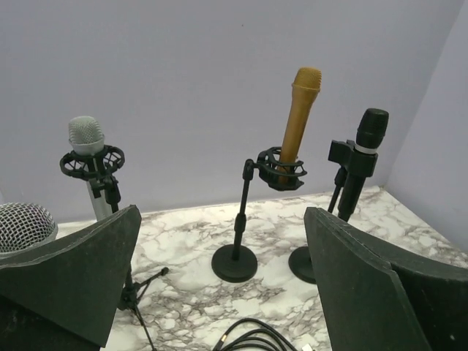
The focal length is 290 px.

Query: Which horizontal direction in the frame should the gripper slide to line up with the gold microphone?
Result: right
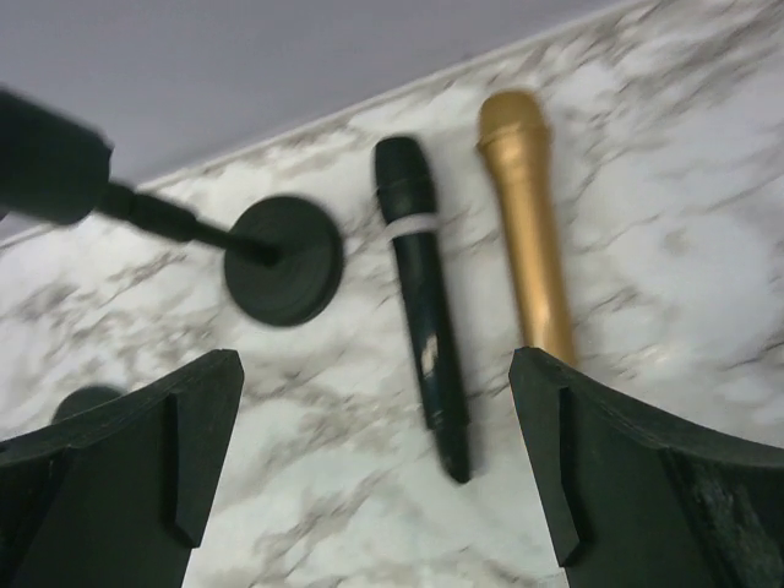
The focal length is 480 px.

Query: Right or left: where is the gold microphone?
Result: right
